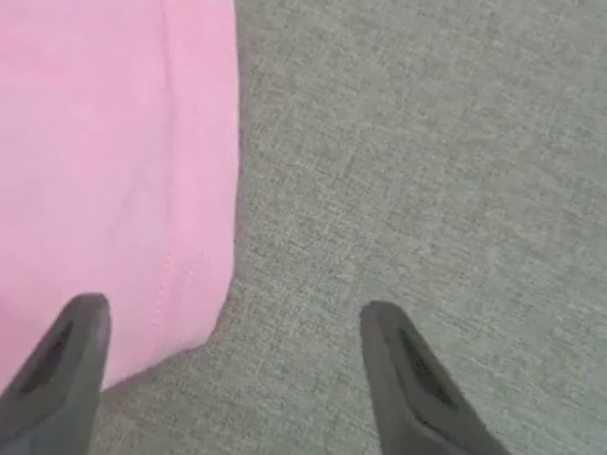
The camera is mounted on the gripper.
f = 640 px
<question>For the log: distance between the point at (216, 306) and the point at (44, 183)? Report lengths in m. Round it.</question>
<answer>0.05 meters</answer>
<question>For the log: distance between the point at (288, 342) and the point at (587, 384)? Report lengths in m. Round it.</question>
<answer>0.07 meters</answer>
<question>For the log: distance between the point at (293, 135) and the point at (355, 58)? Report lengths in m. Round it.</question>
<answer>0.03 meters</answer>
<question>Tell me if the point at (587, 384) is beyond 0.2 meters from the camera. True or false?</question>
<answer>false</answer>
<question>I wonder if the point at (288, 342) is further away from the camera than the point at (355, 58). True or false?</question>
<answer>false</answer>
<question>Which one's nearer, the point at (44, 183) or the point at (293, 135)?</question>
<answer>the point at (44, 183)</answer>
